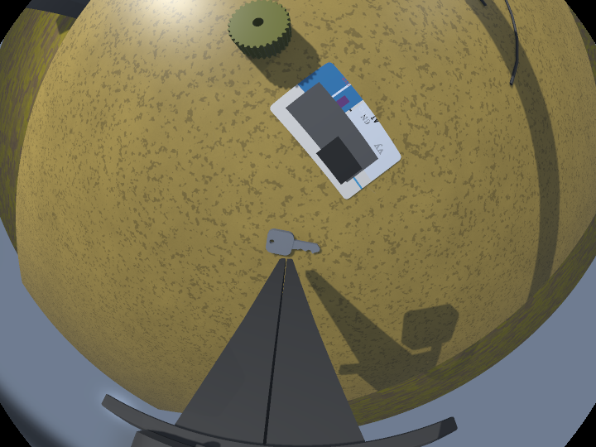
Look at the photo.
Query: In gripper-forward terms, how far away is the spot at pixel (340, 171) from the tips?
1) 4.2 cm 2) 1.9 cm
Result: 2
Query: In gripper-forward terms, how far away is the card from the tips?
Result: 1.9 cm
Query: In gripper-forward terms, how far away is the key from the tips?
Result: 1.8 cm
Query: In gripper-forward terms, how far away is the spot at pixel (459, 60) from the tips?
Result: 1.8 cm
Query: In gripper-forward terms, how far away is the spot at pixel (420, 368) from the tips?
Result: 2.6 cm
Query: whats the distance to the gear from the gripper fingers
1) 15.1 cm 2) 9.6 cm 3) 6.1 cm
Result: 1
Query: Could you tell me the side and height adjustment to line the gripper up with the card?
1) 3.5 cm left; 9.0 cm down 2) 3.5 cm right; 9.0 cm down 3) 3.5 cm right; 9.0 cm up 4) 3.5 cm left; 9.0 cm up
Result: 3
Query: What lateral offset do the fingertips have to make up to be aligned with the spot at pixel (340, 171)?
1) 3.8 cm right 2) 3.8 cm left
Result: 1
